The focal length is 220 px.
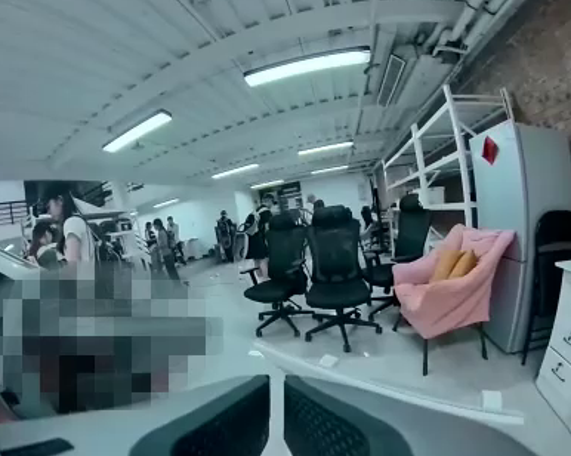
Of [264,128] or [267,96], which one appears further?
[264,128]

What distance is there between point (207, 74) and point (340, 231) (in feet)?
7.728

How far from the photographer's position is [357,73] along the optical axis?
2893 mm

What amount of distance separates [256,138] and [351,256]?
355.5 centimetres

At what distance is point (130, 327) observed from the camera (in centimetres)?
10.7

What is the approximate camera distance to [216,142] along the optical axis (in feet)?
14.591

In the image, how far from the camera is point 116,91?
2057 mm

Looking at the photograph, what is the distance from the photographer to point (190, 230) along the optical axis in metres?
5.127

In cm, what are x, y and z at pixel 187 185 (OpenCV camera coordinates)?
(-233.1, -105.9, 513.0)

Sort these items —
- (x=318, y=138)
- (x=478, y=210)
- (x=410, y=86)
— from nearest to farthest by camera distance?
(x=478, y=210)
(x=410, y=86)
(x=318, y=138)

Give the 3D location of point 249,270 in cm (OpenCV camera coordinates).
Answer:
(-38.2, 43.9, 230.2)

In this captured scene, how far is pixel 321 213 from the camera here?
2.140 metres

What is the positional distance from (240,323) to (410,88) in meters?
3.761

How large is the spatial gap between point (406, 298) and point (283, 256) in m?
1.239

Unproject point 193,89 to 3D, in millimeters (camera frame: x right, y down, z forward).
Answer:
(-1142, -1804, 2587)

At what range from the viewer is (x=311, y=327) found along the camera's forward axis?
2.059 meters

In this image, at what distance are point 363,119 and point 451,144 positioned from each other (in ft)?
7.360

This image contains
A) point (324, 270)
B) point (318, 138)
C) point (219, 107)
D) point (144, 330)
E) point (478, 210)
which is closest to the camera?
point (144, 330)

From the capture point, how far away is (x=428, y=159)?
3.409 metres

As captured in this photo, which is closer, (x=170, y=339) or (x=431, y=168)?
(x=170, y=339)

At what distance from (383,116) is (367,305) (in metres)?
4.001

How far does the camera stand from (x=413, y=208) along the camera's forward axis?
2073 mm

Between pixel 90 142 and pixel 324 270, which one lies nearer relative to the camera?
pixel 324 270
